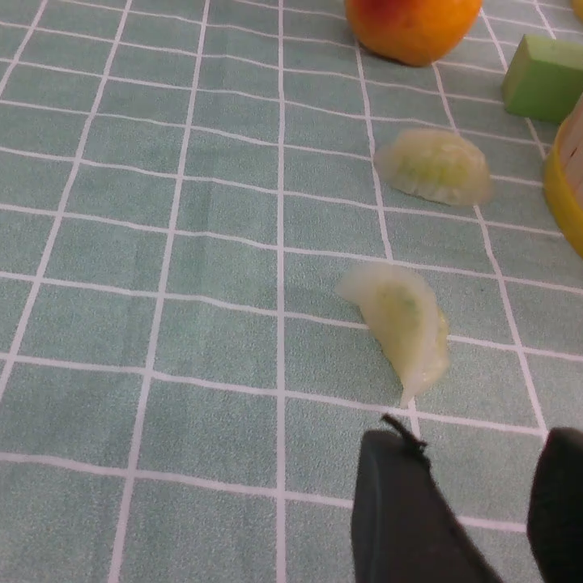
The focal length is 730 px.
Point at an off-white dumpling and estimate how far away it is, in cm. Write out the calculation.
Pixel: (386, 288)
Opposite edges: (376, 338), (437, 304)
Apparent span = sqrt((437 - 376)^2 + (338 - 304)^2) = 70 px
Physical span: about 2.6 cm
Distance from the camera = focal length * physical span / apparent span = 730 * 2.6 / 70 = 27.1 cm
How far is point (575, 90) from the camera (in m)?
0.41
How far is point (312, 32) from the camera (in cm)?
47.5
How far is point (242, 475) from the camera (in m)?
0.24
